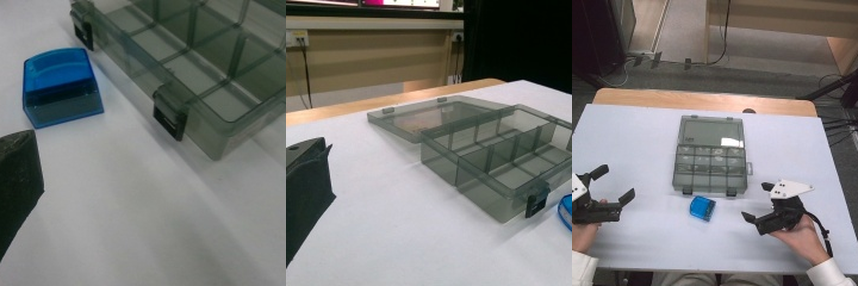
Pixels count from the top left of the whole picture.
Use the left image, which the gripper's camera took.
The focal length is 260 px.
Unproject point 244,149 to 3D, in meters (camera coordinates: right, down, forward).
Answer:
(0.066, 0.004, 0.165)

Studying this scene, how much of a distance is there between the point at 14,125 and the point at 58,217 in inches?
3.08

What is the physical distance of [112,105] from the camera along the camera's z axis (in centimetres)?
19.0

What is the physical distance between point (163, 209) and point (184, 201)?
0.040 ft

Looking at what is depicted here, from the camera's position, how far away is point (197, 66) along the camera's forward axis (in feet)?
0.685

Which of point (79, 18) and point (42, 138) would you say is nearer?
point (42, 138)

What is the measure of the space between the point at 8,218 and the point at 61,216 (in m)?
0.078

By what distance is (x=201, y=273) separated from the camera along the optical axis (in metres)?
0.126

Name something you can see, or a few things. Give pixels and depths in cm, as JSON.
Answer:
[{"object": "case", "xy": [61, 88], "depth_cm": 17.6}]

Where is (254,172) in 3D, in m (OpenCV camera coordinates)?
(0.068, 0.018, 0.155)

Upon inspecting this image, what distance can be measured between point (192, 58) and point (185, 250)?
0.496ft

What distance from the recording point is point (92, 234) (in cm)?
13.9

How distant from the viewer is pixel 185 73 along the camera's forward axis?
205 mm

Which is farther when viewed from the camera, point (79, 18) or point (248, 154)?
point (79, 18)

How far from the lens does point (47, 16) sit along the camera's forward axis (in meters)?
0.265

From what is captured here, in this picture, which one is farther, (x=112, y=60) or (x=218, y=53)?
(x=112, y=60)

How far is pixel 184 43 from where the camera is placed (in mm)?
225

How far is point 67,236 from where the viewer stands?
0.458 ft
